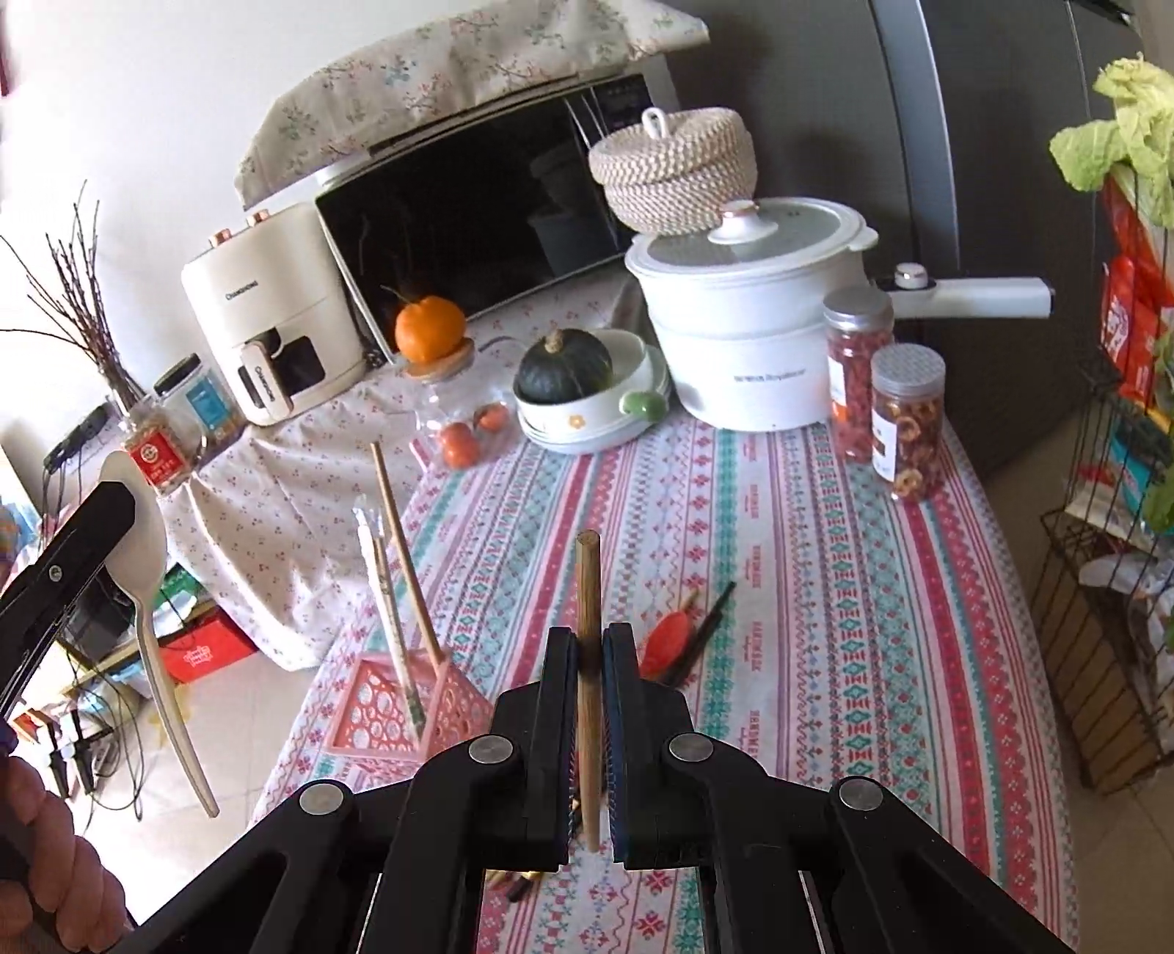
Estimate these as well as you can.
Comparing the green squash and the patterned tablecloth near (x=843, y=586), the smaller distance from the camera belongs to the patterned tablecloth.
The nearer to the camera, of the microwave and the white pot, is the white pot.
Measured in 3D, the distance from the microwave near (x=468, y=221) to the pink utensil basket near (x=398, y=703) is 57.3cm.
When the black chopstick and the air fryer are compared by camera distance, the farther is the air fryer.
